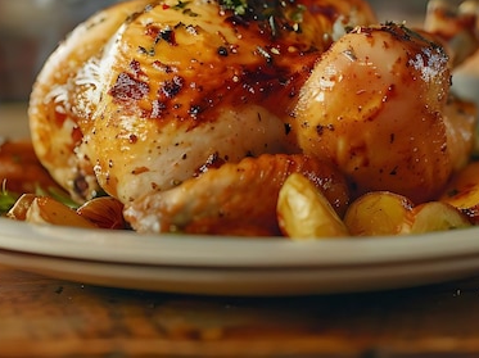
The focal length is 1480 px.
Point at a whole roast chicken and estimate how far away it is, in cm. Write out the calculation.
Location: (252, 100)
Opposite edges: (32, 116), (471, 104)
Size in the image = sqrt((471 - 32)^2 + (116 - 104)^2) = 439 px
Actual size: about 21.6 cm
Distance = focal length * actual size / size in the image = 1480 * 21.6 / 439 = 72.8 cm
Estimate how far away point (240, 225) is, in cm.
66.0
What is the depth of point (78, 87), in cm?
78.8
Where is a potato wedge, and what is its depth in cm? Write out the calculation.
Location: (46, 212)
Opposite edges: (14, 205), (96, 226)
Size in the image = sqrt((96 - 14)^2 + (226 - 205)^2) = 85 px
Actual size: about 3.9 cm
Distance = focal length * actual size / size in the image = 1480 * 3.9 / 85 = 67.9 cm
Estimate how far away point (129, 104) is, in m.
0.726
